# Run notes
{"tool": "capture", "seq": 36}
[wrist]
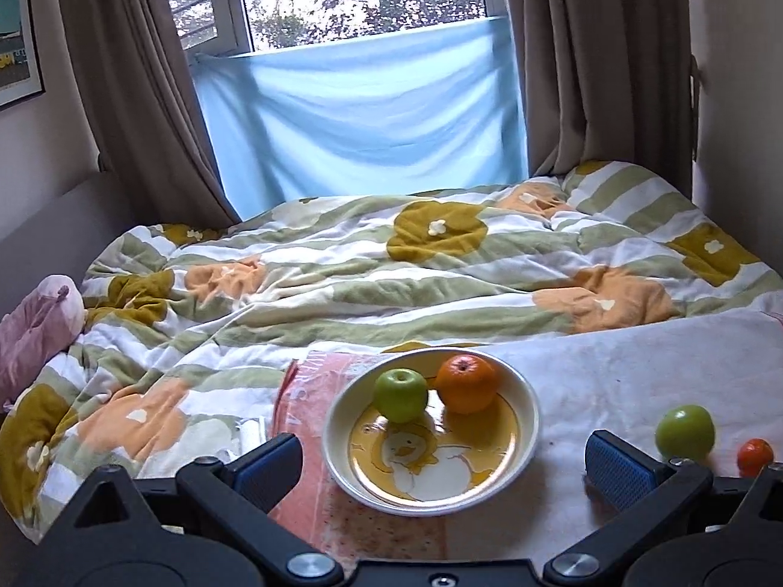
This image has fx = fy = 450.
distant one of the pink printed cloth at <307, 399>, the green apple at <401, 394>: The pink printed cloth.
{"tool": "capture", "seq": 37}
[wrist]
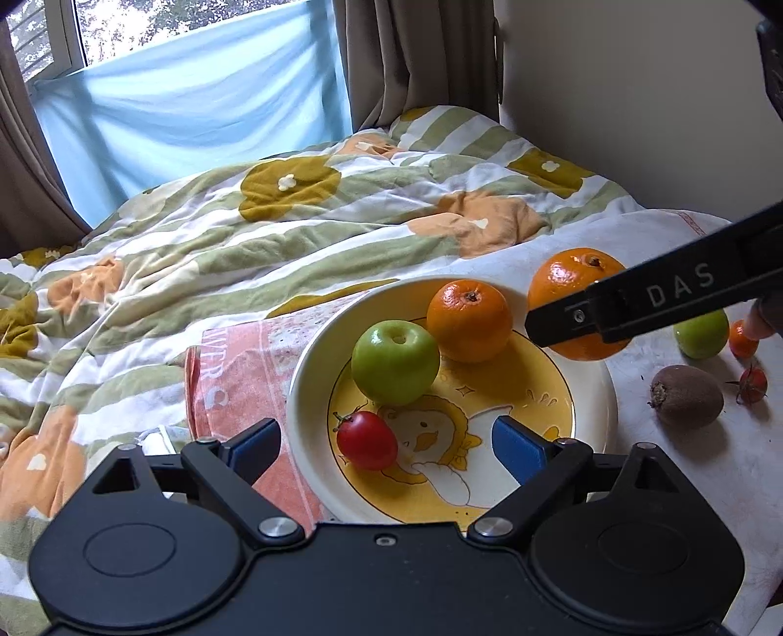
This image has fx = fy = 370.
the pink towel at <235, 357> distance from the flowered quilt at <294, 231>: 50.1 cm.
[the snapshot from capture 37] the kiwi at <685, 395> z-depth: 18.3 cm.
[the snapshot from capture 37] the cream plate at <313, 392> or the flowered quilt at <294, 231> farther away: The flowered quilt.
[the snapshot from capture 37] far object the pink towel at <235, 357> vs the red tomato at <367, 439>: The pink towel.
